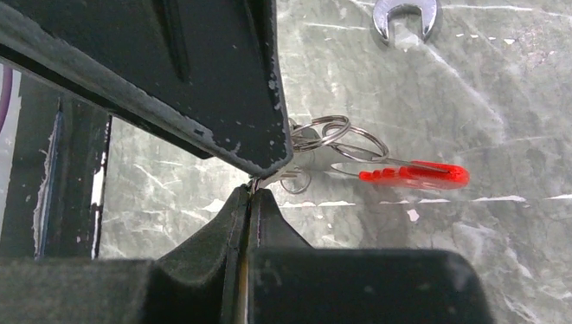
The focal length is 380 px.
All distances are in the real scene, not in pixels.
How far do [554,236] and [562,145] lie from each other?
0.175 feet

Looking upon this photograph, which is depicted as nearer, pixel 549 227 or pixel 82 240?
pixel 549 227

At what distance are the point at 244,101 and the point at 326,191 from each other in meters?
0.18

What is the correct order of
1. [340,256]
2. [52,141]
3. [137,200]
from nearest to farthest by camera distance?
[340,256]
[137,200]
[52,141]

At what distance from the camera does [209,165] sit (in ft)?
0.97

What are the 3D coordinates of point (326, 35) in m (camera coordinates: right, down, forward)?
(0.031, -0.097, 0.286)

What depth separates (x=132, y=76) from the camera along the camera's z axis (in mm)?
70

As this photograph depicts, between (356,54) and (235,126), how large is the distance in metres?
0.21

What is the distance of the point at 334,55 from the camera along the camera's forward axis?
0.28 meters

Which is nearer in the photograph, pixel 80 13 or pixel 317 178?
pixel 80 13

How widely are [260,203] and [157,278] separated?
3.40 inches

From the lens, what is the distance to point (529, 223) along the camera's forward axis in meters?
0.22

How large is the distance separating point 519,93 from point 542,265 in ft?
0.34

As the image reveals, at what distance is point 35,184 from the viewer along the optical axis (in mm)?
348

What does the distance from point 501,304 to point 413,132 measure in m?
0.11

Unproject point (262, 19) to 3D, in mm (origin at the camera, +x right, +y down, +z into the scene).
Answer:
(-5, -32, 82)

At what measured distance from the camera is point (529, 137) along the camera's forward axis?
23.2 cm

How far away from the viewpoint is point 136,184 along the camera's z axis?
317 mm

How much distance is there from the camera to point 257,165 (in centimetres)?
9.4

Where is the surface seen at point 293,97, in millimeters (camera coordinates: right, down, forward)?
(6, -49, 285)

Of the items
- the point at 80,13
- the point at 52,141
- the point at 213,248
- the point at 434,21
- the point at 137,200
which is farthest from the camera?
the point at 52,141

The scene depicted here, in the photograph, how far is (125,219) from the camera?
313 mm
